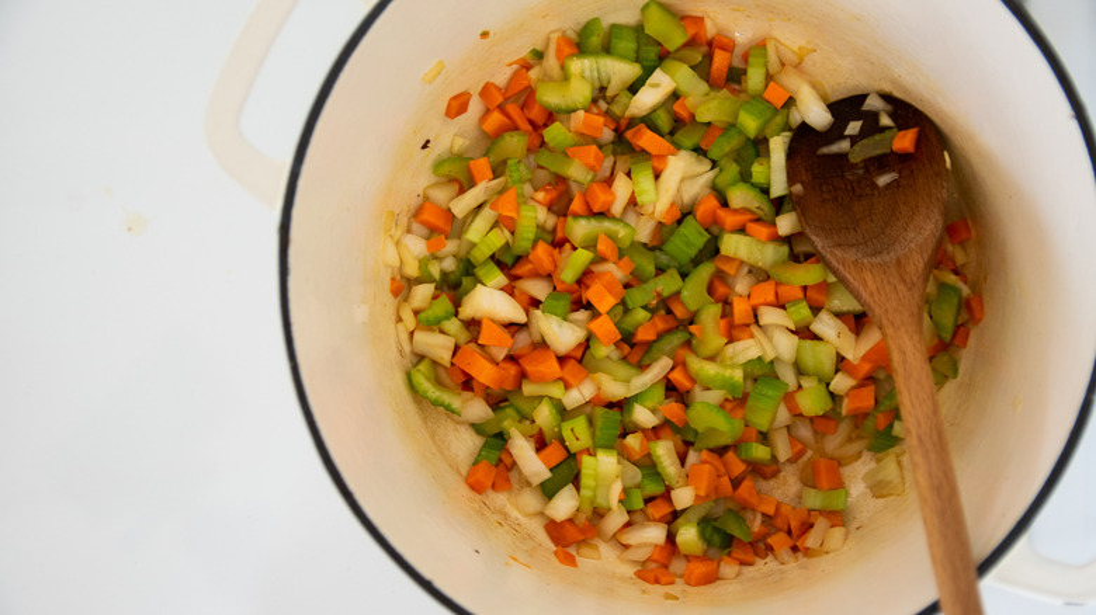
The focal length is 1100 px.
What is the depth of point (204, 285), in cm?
45.8
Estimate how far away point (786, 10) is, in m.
0.397
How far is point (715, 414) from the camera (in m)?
0.392
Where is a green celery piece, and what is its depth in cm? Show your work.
Pixel: (603, 70)
Opposite edges: (564, 62), (637, 77)
Apparent size = √((637 - 564)² + (77 - 62)²) = 75 px
Physical size ≈ 2.7 cm
Distance from the camera = focal length × physical size / apparent size = 1100 × 2.7 / 75 = 39.6 cm
